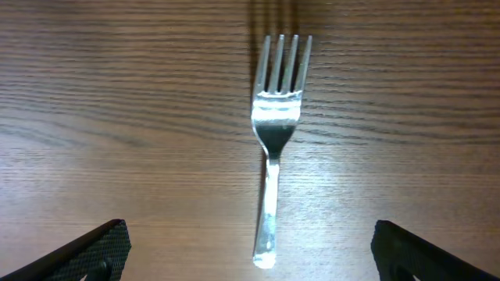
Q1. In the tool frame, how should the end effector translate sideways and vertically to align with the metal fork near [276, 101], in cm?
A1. 1.5 to the right / 3.3 up

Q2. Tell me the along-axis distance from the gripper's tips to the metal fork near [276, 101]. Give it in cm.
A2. 6.1

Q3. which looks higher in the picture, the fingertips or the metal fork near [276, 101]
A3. the metal fork near [276, 101]

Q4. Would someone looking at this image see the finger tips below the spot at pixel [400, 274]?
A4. no

